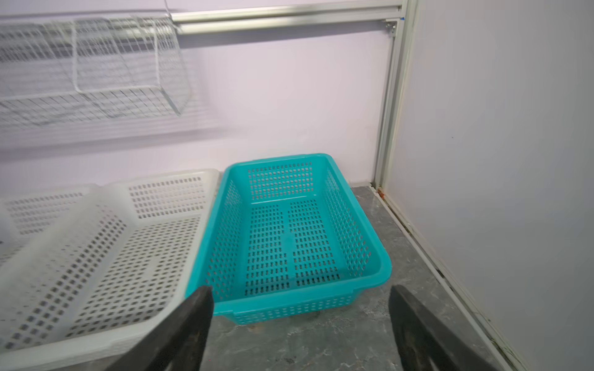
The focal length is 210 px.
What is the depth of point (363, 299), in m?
0.34
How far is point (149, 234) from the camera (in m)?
0.48
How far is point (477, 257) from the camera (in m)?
0.34
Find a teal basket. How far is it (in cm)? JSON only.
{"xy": [302, 291], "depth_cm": 24.6}
